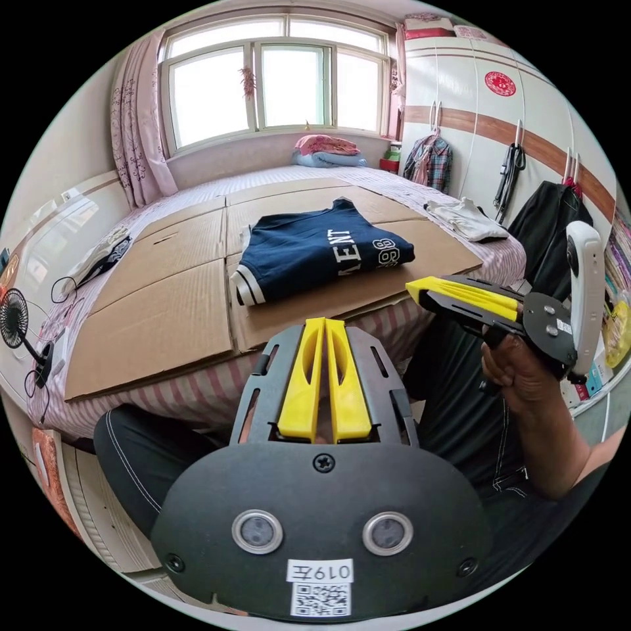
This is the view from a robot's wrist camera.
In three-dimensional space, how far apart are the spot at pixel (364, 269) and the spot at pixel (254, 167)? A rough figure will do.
~2.33 meters
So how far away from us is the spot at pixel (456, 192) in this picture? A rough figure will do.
~1.45 meters
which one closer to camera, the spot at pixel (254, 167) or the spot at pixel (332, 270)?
The spot at pixel (332, 270)
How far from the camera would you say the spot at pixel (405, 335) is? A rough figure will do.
~0.42 meters
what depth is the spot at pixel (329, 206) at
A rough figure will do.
~0.64 meters
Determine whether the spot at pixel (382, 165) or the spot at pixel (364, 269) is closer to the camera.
The spot at pixel (364, 269)
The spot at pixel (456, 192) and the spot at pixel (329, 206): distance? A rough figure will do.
~2.02 meters
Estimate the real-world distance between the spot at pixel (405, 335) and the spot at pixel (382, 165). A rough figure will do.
~3.07 meters
